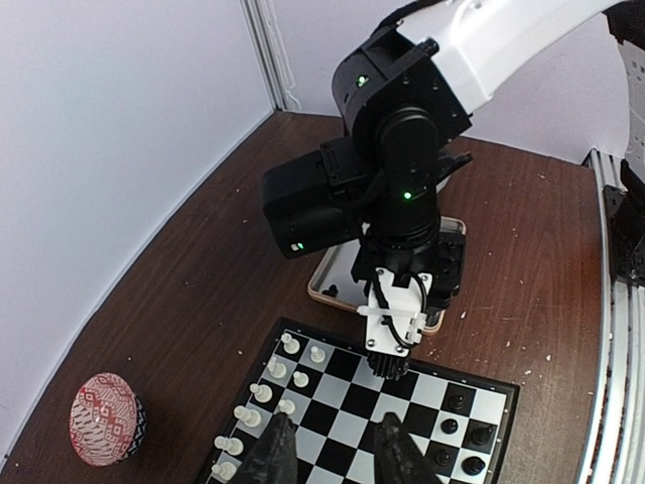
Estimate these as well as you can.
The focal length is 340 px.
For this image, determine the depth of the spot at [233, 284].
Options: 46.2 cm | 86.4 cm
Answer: 46.2 cm
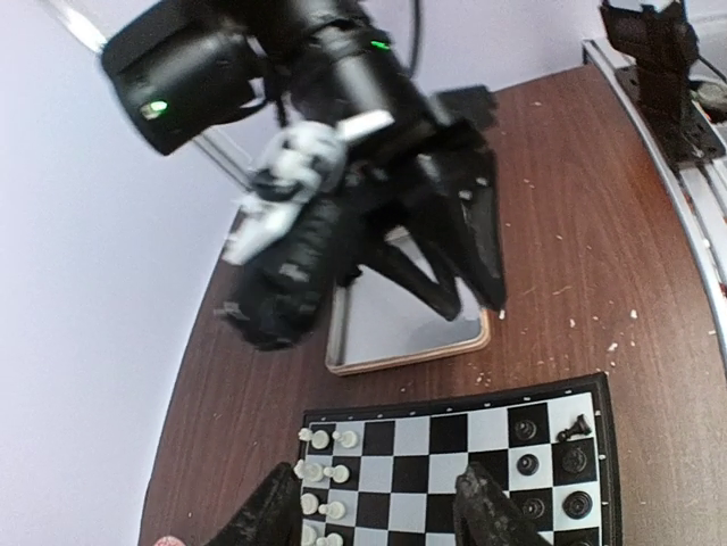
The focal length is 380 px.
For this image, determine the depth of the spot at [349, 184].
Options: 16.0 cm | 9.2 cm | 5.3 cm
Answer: 16.0 cm
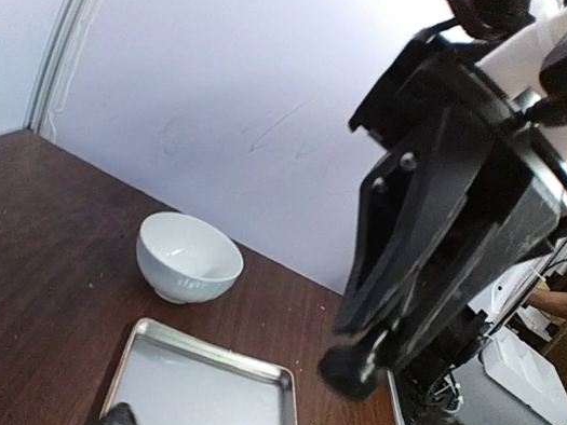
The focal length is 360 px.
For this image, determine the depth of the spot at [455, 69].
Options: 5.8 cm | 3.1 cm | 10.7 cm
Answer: 10.7 cm
